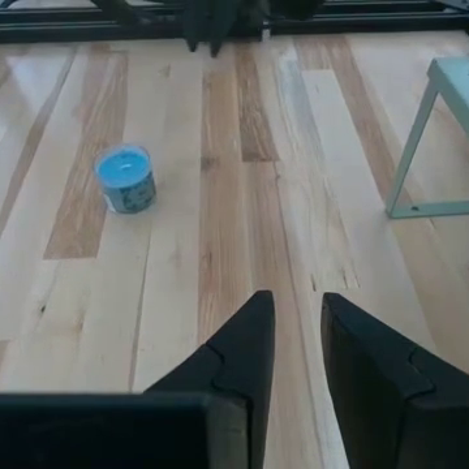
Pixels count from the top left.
What's the left-right separation from the fingertips to the blue holder seen at [123, 167]?
=> Left by 13.3 cm.
how far forward must the claw go to be level with the blue holder seen at [123, 167]
=> Around 28.1 cm.
